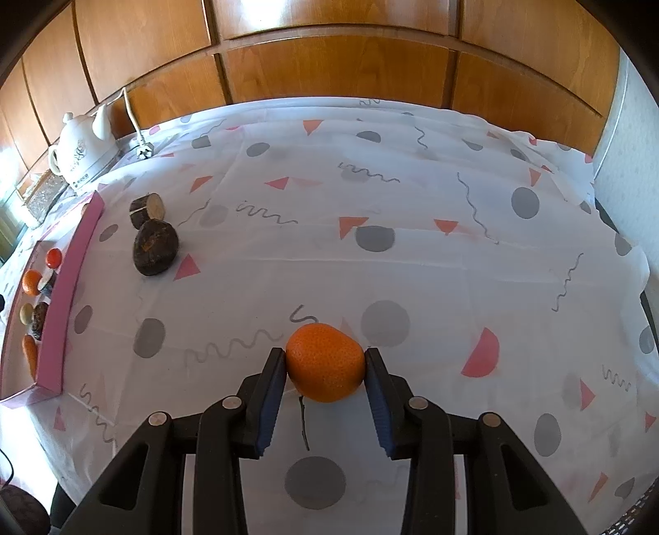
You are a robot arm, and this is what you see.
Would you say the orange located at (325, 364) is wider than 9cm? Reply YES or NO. NO
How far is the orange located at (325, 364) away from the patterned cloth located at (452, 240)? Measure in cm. 15.1cm
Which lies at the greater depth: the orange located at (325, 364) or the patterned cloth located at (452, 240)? the patterned cloth
